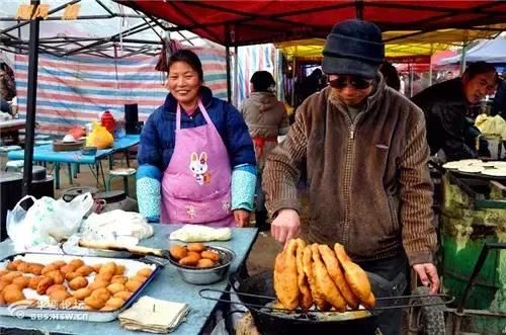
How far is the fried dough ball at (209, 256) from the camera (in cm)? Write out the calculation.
Opposite edges: (200, 253), (219, 257)
True size ≈ 7.4 cm
Apparent size = √((219 - 200)² + (257 - 253)²) = 19 px
Focal length ≈ 510 px
Distance = focal length · true size / apparent size = 510 · 7.4 / 19 = 198.6 cm
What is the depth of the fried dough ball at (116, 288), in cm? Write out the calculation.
Opposite edges: (108, 290), (123, 284)
True size ≈ 5.4 cm
Apparent size = √((123 - 108)² + (290 - 284)²) = 16 px
Distance = focal length · true size / apparent size = 510 · 5.4 / 16 = 172.1 cm
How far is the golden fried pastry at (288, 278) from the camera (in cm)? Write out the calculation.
Opposite edges: (289, 240), (291, 310)
True size ≈ 20.6 cm
Apparent size = √((291 - 289)² + (310 - 240)²) = 70 px
Distance = focal length · true size / apparent size = 510 · 20.6 / 70 = 150.1 cm
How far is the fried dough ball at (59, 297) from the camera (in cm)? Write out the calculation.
Opposite edges: (48, 296), (70, 296)
True size ≈ 7.1 cm
Apparent size = 70 - 48 = 22 px
Distance = focal length · true size / apparent size = 510 · 7.1 / 22 = 164.6 cm
